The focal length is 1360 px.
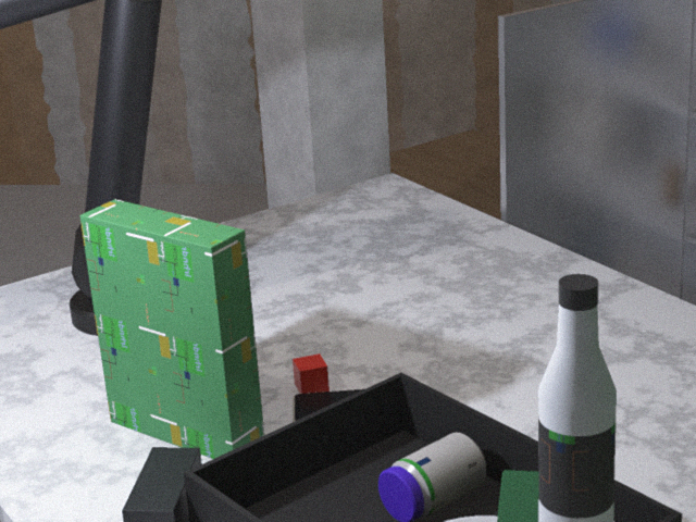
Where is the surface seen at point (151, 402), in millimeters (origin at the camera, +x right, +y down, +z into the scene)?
(-229, 166, 1590)

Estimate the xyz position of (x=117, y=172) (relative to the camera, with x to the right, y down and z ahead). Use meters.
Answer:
(-0.305, -0.117, 1.802)

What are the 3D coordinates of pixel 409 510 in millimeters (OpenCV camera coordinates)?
(63, 256, 1393)

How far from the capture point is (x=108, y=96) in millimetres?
1767

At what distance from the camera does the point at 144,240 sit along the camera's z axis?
1.493m

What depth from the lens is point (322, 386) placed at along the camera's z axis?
5.528 ft

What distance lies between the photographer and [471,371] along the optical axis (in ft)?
5.632

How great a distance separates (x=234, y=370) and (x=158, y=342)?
10.0 centimetres

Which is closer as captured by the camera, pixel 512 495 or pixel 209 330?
pixel 512 495

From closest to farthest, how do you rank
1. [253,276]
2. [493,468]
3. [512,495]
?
[512,495] → [493,468] → [253,276]

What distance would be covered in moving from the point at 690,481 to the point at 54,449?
2.387 feet

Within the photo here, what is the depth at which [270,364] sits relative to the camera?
1765 mm

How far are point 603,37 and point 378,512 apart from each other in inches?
40.51

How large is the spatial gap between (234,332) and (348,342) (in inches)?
13.50

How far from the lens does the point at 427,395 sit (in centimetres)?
153.0

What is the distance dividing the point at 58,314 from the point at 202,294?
0.542 metres

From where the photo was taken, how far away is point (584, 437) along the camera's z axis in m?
1.037

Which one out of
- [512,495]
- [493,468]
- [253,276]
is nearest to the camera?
[512,495]

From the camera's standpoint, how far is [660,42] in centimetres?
223.4

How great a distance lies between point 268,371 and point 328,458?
0.254 meters

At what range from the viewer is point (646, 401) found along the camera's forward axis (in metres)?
1.622
